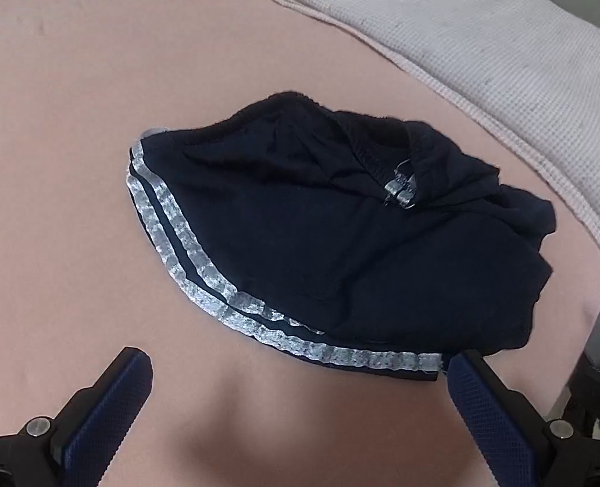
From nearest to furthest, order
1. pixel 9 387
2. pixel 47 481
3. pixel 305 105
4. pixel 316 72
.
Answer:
pixel 47 481
pixel 9 387
pixel 305 105
pixel 316 72

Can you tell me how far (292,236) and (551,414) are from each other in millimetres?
215

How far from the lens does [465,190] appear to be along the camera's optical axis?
0.21 metres

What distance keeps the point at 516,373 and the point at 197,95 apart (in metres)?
0.33

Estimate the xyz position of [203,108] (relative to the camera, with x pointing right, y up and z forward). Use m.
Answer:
(-0.082, 0.115, 0.281)

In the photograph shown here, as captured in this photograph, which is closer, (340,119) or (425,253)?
(425,253)

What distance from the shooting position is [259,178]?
0.23m

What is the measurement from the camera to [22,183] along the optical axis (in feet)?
0.72

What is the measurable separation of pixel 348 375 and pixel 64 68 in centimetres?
40.9

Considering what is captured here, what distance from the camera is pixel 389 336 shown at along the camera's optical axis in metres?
0.18

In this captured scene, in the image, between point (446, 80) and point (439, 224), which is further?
point (446, 80)

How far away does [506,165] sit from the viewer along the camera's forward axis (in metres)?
0.28

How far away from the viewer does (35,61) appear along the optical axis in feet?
1.01

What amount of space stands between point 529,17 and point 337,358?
52.4 centimetres

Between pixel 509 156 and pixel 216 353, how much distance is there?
299 mm

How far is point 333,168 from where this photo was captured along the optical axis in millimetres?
231

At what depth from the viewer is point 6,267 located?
0.19m

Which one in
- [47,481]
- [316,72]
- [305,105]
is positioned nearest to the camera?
[47,481]

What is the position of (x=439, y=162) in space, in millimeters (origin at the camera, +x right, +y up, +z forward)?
(89, 52, 211)

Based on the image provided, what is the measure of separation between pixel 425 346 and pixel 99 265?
0.20m

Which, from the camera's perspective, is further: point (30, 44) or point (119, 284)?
point (30, 44)

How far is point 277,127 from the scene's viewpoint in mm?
234

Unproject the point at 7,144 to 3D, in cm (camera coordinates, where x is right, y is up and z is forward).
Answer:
(-27.1, 9.2, 23.9)
